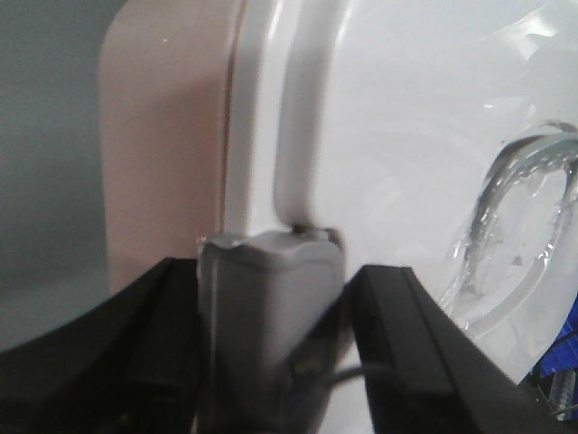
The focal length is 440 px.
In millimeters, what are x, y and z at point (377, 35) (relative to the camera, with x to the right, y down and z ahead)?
(21, -35, 97)

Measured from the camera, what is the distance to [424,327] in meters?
0.084

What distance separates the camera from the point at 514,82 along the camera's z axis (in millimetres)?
149

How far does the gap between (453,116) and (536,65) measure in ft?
0.159

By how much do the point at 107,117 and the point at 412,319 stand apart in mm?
88

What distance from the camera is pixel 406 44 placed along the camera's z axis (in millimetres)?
105

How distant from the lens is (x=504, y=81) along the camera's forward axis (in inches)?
5.69

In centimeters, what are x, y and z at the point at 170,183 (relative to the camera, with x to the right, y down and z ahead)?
(-2.5, -0.3, 10.4)

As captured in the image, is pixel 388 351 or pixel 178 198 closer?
pixel 388 351

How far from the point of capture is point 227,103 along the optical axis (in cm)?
9.0

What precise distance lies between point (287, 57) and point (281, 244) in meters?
0.038

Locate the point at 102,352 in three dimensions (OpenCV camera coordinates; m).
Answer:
(-0.028, 0.025, 0.071)

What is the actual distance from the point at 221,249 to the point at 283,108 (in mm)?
32

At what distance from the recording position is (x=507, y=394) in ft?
0.212

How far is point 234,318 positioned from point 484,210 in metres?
0.118

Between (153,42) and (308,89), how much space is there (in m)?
0.038

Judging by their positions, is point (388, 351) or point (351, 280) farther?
point (351, 280)

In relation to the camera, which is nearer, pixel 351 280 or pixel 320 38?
pixel 320 38

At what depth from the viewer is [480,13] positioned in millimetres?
123

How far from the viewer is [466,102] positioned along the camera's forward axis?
0.134m

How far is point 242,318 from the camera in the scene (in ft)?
0.295
